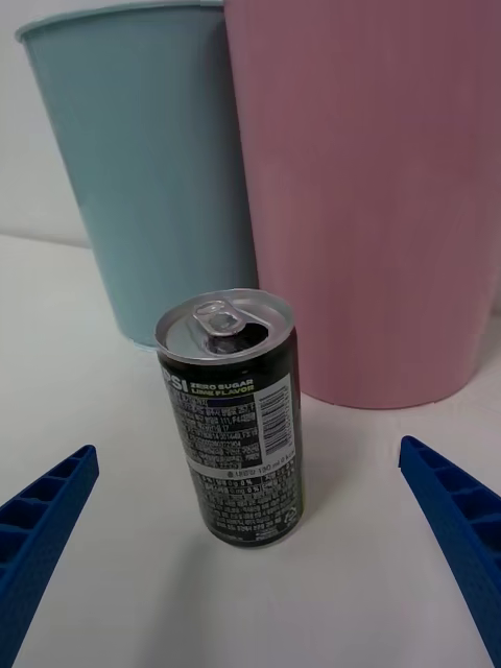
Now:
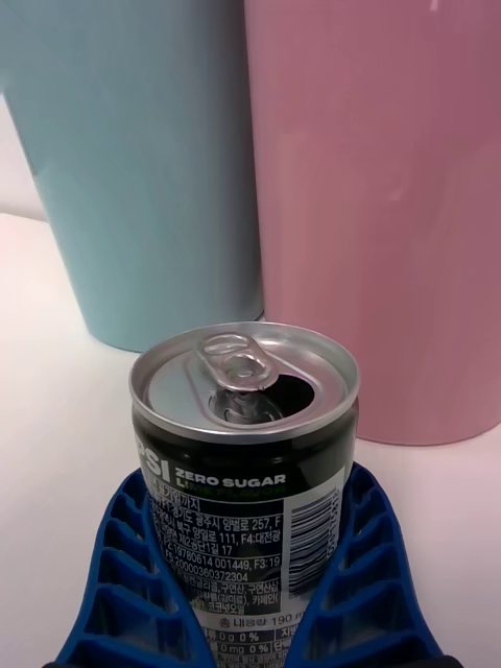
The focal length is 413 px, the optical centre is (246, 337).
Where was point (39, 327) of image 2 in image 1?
[79, 330]
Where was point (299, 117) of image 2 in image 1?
[270, 154]
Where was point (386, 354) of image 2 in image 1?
[350, 330]
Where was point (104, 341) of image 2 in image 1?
[133, 339]
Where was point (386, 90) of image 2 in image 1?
[324, 134]
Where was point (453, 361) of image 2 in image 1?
[402, 334]
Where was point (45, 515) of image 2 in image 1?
hidden
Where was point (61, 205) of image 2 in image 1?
[99, 227]
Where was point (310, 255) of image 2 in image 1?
[287, 255]
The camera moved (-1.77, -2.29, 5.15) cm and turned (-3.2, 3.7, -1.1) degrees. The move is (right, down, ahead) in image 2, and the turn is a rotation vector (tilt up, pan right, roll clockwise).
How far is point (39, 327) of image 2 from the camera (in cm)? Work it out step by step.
Match in image 1: (79, 330)
Lens distortion: small
Without the rotation = (79, 330) rotated by (3.2, -3.7, 1.1) degrees = (47, 303)
Disparity in y = 303 - 327 = -24 px
Pixels from centre = 303 - 337 = -34 px
Depth = (focal length · move down - pixels from centre · move ahead) / disparity = (413 · (-2.29) - (-34) · 5.15) / (-24) = (-945.77 - (-175.1)) / (-24) = -770.67 / (-24) = 32.1 cm
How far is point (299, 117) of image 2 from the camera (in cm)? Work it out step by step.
Match in image 1: (270, 154)
Lens distortion: small
Without the rotation = (270, 154) rotated by (3.2, -3.7, 1.1) degrees = (247, 126)
Disparity in x = 247 - 299 = -52 px
Pixels from centre = 247 - 246 = 1 px
Depth = (focal length · move right - pixels from centre · move ahead) / disparity = (413 · (-1.77) - 1 · 5.15) / (-52) = (-731.01 - 5.15) / (-52) = -736.16 / (-52) = 14.2 cm
